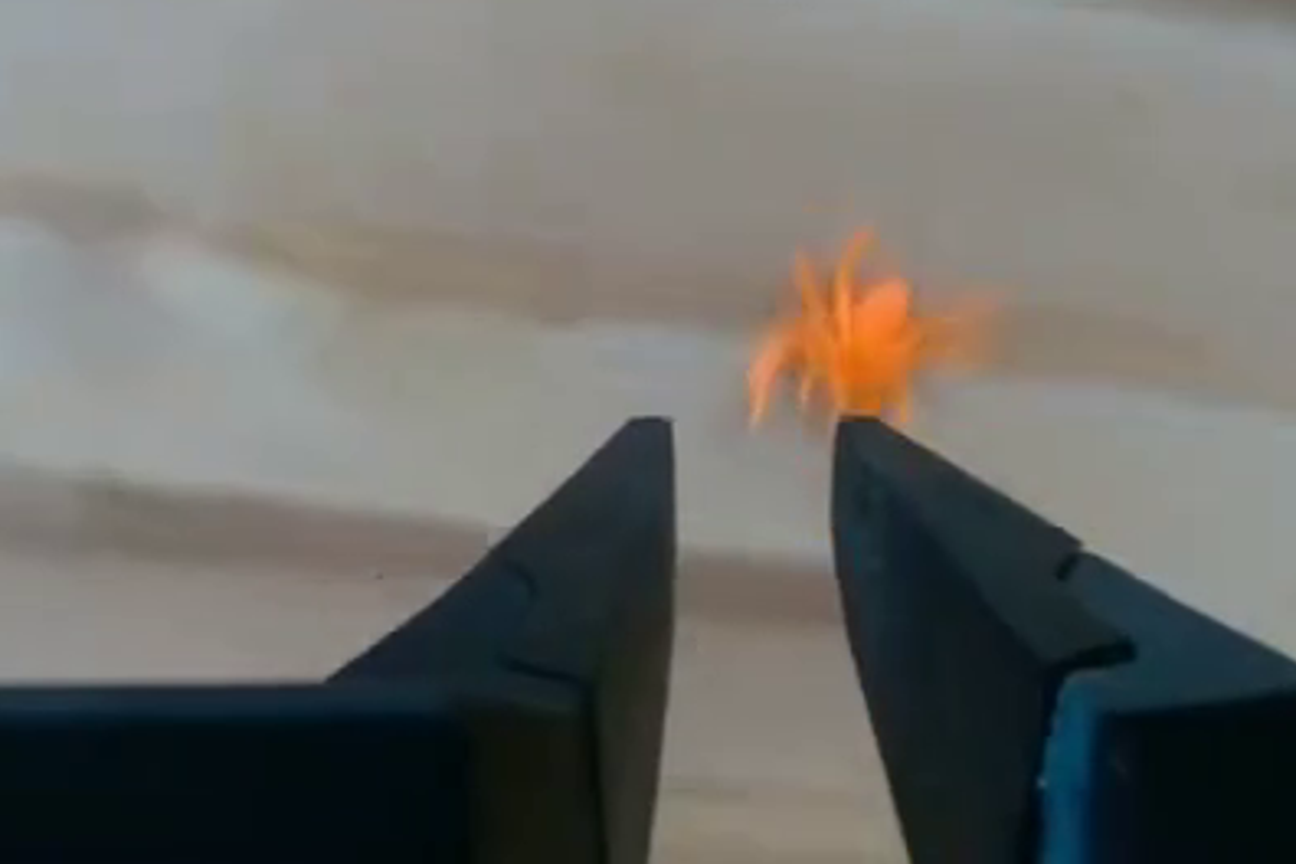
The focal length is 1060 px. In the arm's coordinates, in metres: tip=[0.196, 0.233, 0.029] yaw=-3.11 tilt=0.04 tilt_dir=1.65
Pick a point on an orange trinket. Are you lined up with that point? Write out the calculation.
Orange trinket: at (862, 342)
Where the gripper would land: (738, 293)
Gap right in the picture ~ 0.019 m
Gap up in the picture ~ -0.008 m
Picture right, in the arm's axes = (cos(yaw), sin(yaw)) = (cos(-3.11), sin(-3.11)) = (-1.000, -0.032)
Picture up, in the arm's axes = (-sin(yaw), cos(yaw)) = (0.032, -1.000)
Move = gap right * picture right + gap up * picture up = 0.019 * (-1.000, -0.032) + (-0.008) * (0.032, -1.000) = (-0.019, 0.007) m
Goal = tip + move = (0.196, 0.233) + (-0.019, 0.007) = (0.177, 0.240) m
Distance to move = sqrt((-0.019)**2 + 0.007**2) = 0.02025 m
Lined up (within 0.02 m)? 0.02025 >= 0.02, so no
